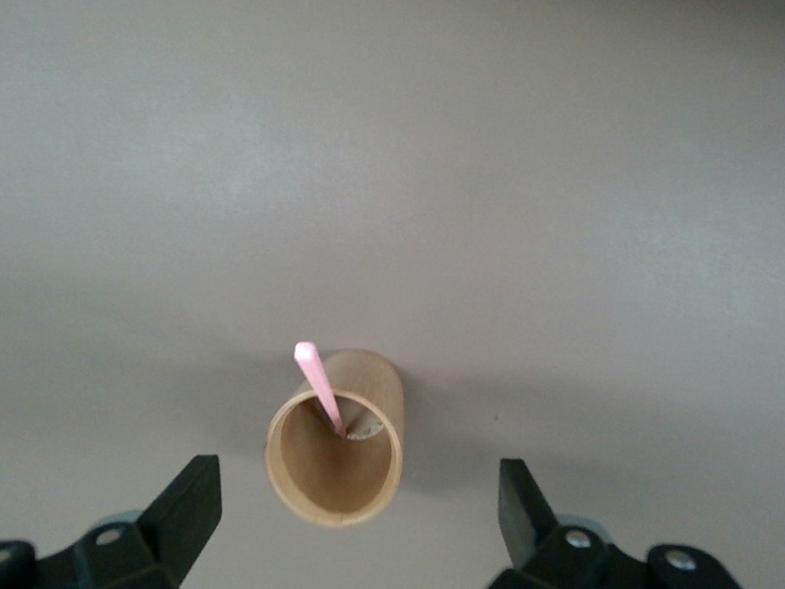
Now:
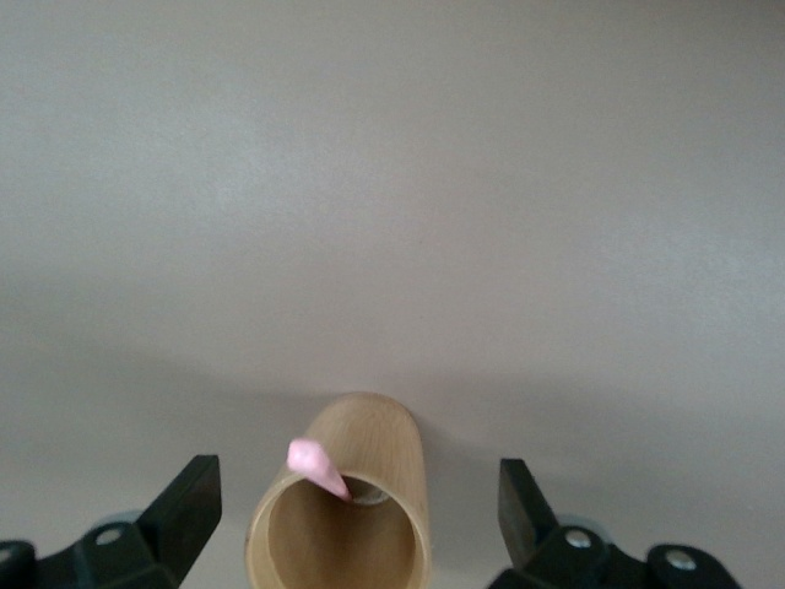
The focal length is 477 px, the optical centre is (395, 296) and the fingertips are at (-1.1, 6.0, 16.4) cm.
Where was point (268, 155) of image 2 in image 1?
[270, 153]
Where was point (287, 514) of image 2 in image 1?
[295, 433]
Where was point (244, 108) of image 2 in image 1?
[249, 115]
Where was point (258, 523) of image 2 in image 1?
[273, 432]
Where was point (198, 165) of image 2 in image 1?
[212, 163]
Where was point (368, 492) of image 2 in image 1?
[360, 429]
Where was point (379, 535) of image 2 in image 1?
[367, 458]
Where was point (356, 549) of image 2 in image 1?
[349, 466]
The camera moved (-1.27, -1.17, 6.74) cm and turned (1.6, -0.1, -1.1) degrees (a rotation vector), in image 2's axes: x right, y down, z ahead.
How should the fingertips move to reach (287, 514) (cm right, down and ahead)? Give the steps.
Same point in image 1: (295, 433)
Lens distortion: small
Without the rotation = (295, 433) rotated by (-1.6, 0.1, 1.1) degrees = (292, 446)
Disparity in y = 446 - 514 = -68 px
Pixels from centre = 446 - 296 = 150 px
Depth = (focal length * move down - pixels from centre * move ahead) / disparity = (477 * (-1.17) - 150 * 6.74) / (-68) = (-558.09 - 1011) / (-68) = -1569.09 / (-68) = 23.1 cm
Right of the camera: about -5.3 cm
Down from the camera: about 10.7 cm
From the fingertips = (right, down, depth) - fingertips = (-5.3, 10.7, 23.1) - (-1.1, 6.0, 16.4) = (-4.2, 4.7, 6.7) cm
Would closing now pinch that exact spot? no
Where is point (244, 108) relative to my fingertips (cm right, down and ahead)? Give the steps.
Same point in image 1: (249, 115)
Lens distortion: small
Without the rotation = (249, 115) rotated by (-1.6, 0.1, 1.1) degrees = (255, 127)
Disparity in y = 127 - 108 = 19 px
Pixels from centre = 127 - 296 = -169 px
Depth = (focal length * move down - pixels from centre * move ahead) / disparity = (477 * (-1.17) - (-169) * 6.74) / 19 = (-558.09 - (-1139.06)) / 19 = 580.97 / 19 = 30.6 cm
Right of the camera: about -9.8 cm
Down from the camera: about -12.2 cm
From the fingertips = (right, down, depth) - fingertips = (-9.8, -12.2, 30.6) - (-1.1, 6.0, 16.4) = (-8.7, -18.2, 14.2) cm
Would closing now pinch that exact spot? no
